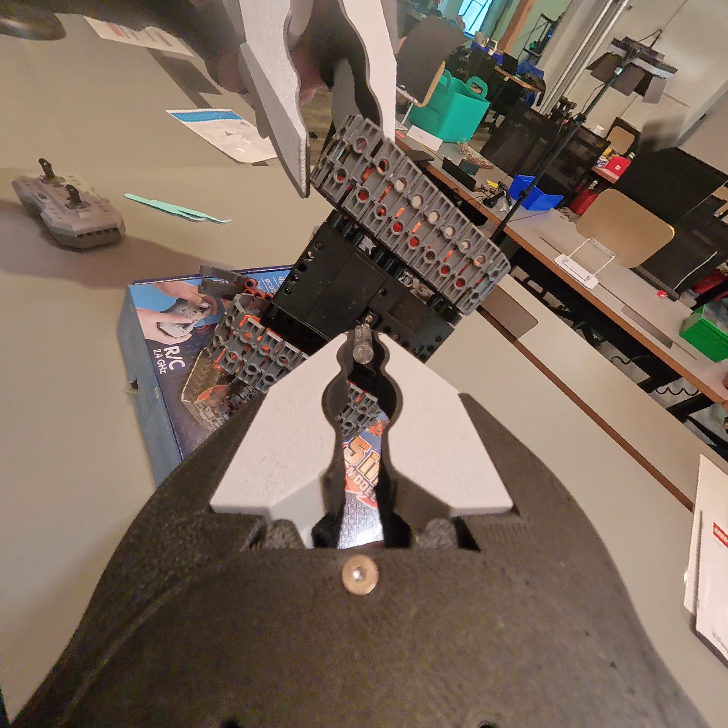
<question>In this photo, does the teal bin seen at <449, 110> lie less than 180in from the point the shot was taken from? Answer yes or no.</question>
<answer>Yes</answer>
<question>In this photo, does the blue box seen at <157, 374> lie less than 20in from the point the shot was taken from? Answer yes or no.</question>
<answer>Yes</answer>
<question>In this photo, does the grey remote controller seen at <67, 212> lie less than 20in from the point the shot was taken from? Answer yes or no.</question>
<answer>Yes</answer>
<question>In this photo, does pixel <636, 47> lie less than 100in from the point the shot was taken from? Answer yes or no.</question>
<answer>Yes</answer>
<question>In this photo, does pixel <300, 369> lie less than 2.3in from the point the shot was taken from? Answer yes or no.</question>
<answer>No</answer>
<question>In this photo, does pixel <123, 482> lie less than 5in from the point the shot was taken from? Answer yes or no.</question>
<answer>No</answer>
